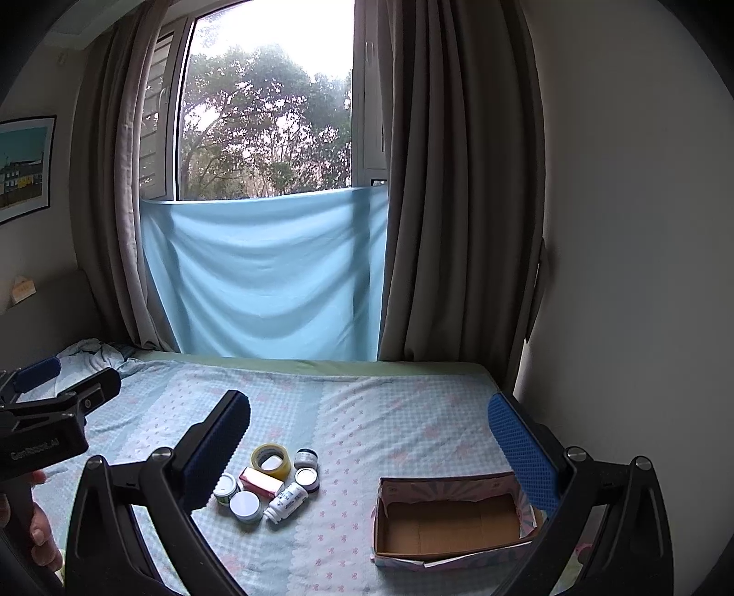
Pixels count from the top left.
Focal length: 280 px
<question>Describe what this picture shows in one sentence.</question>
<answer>Black gripper jaws reach over a bed with a patterned sheet, where a cluster of small containers and a roll of tape lie near an open box, with a curtained window behind.</answer>
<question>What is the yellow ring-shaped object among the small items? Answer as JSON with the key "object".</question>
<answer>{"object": "roll of tape"}</answer>
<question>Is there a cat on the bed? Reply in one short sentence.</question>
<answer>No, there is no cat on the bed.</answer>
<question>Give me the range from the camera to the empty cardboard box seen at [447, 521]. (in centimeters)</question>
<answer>45.3 cm</answer>
